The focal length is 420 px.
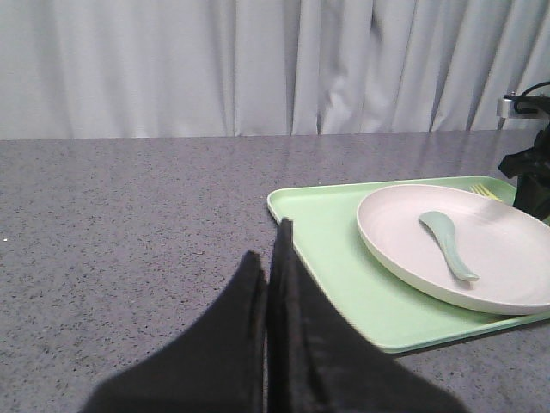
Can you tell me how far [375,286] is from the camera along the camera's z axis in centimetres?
39.6

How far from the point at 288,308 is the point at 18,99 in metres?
0.671

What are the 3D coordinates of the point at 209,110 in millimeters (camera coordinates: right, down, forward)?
(-112, -130, 713)

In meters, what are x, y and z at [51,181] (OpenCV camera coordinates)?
(-0.282, -0.008, 0.534)

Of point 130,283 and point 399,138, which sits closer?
point 130,283

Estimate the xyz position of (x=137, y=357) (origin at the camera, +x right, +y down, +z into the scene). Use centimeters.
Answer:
(-9.9, 12.2, 30.6)

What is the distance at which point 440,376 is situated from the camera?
1.030 feet

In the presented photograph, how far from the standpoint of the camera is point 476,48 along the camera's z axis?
2.686 ft

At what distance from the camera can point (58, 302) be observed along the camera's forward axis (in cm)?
34.7

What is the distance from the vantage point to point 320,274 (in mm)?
404

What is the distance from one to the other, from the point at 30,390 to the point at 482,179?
616 millimetres

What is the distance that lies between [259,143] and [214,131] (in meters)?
0.082

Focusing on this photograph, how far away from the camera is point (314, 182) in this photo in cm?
59.8

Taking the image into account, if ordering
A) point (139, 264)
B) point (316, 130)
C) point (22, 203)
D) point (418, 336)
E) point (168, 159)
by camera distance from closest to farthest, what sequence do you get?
point (418, 336)
point (139, 264)
point (22, 203)
point (168, 159)
point (316, 130)

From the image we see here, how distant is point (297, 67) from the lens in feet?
2.375

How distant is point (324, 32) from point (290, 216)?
38.0 cm

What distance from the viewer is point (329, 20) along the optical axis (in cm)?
71.9

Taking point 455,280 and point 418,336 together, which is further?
point 455,280

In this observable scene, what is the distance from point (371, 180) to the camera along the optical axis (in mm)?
626

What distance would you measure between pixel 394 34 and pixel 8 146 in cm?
65.1

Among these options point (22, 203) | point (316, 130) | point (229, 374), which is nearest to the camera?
point (229, 374)

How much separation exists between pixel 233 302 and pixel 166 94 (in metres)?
0.641

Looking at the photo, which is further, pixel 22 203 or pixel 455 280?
pixel 22 203
